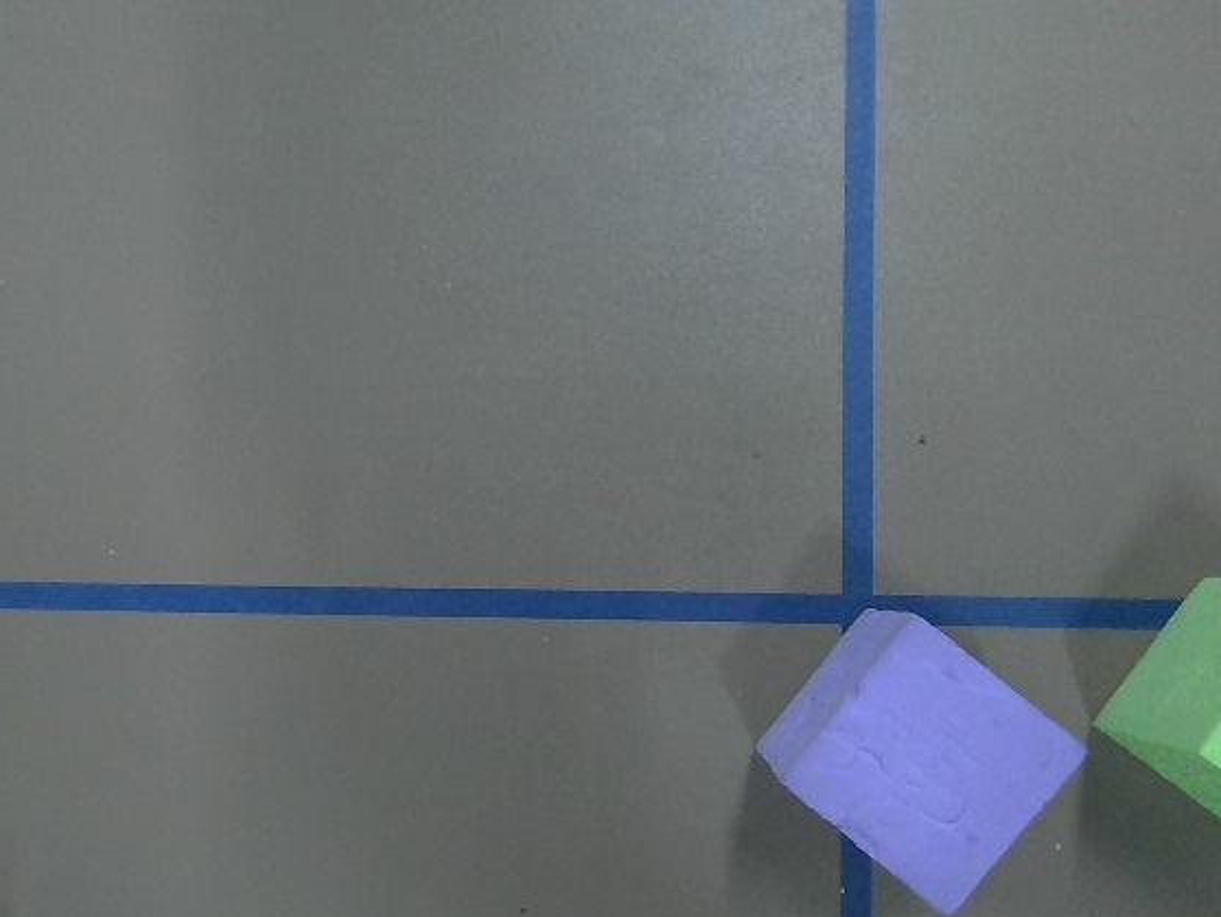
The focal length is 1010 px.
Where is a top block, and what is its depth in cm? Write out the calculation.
Pixel: (902, 743)
Opposite edges: (817, 671), (1018, 833)
Span in the image = √((1018 − 817)² + (833 − 671)²) = 258 px
Real span ≈ 7.2 cm
Distance = focal length × real span / span in the image = 1010 × 7.2 / 258 = 28.2 cm
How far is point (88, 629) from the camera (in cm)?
36.5
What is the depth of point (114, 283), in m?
0.371
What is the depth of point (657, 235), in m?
0.354
